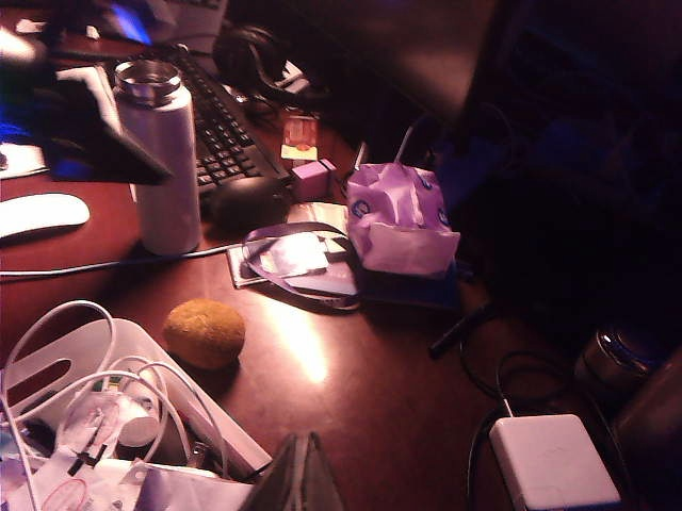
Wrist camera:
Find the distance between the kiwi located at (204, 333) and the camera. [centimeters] 41.7 centimeters
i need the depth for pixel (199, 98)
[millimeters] 753 millimeters
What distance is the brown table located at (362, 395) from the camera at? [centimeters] 44.8 centimeters
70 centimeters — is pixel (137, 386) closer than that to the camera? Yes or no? yes
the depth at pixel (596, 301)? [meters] 0.578 meters
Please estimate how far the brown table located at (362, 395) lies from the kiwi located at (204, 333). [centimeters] 15.4 centimeters
